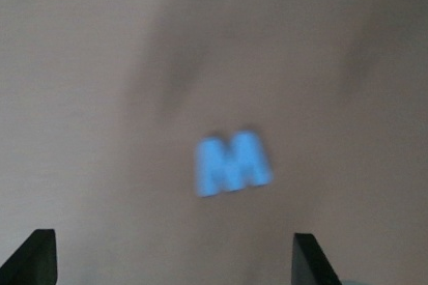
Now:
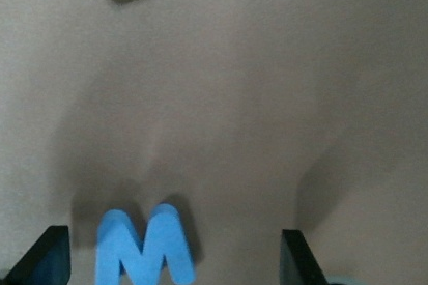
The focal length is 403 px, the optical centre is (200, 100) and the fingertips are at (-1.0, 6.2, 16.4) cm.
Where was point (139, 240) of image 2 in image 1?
[226, 156]
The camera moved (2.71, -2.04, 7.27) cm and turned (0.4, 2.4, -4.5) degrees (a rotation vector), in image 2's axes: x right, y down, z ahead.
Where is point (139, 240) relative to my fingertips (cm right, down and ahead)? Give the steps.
Match in image 1: (226, 156)
Lens distortion: small
With the camera's turn undone = (226, 156) rotated by (-0.4, -2.4, 4.5) degrees = (205, 160)
Shift in y = 160 - 240 = -80 px
Pixels from centre = 160 - 100 = 60 px
Depth = (focal length × move down - pixels from centre × move ahead) / shift = (403 × (-2.04) - 60 × 7.27) / (-80) = (-822.12 - 436.2) / (-80) = -1258.32 / (-80) = 15.7 cm
Right of the camera = (x - centre x) × depth / focal length = (139 - 200) × 15.7 / 403 = -2.4 cm
Down from the camera = (y - centre y) × depth / focal length = (240 - 100) × 15.7 / 403 = 5.5 cm
Offset = (right, down, depth) - fingertips = (-2.4, 5.5, 15.7) - (-1.0, 6.2, 16.4) = (-1.4, -0.7, -0.7) cm
Would the fingertips close on that exact spot? yes
